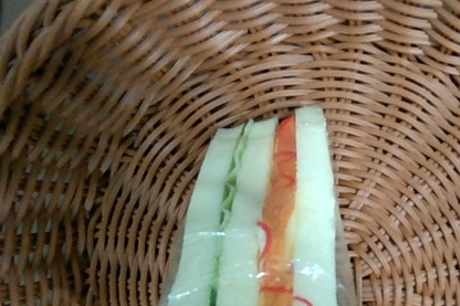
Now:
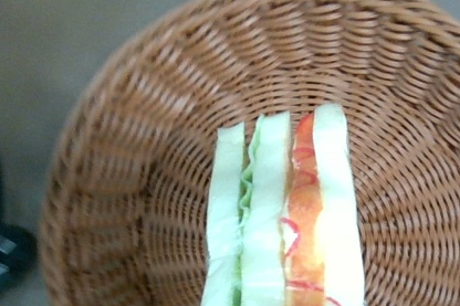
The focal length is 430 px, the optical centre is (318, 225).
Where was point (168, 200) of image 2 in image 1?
[157, 164]
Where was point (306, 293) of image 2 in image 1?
moved
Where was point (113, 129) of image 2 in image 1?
[114, 33]
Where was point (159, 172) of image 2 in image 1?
[158, 121]
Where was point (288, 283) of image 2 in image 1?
moved
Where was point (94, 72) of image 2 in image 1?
out of view
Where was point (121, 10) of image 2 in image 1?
out of view
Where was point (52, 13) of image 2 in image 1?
out of view
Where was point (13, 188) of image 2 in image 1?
out of view
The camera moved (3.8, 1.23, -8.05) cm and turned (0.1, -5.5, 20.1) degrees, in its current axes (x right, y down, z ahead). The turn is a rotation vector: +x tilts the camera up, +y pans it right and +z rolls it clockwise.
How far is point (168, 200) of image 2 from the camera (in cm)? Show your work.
Match in image 1: (157, 164)
Lens distortion: small
Without the rotation = (157, 164) rotated by (-0.1, 5.5, -20.1) degrees = (191, 217)
Shift in x = 191 - 168 = 23 px
Pixels from centre = 191 - 318 = -127 px
Depth = (focal length * move right - pixels from centre * move ahead) / shift = (430 * 3.8 - (-127) * (-8.05)) / 23 = (1634 - 1022.35) / 23 = 611.65 / 23 = 26.6 cm
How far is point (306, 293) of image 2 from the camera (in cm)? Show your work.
Match in image 1: it moved, so can't triangulate
Depth ~ 11.6 cm
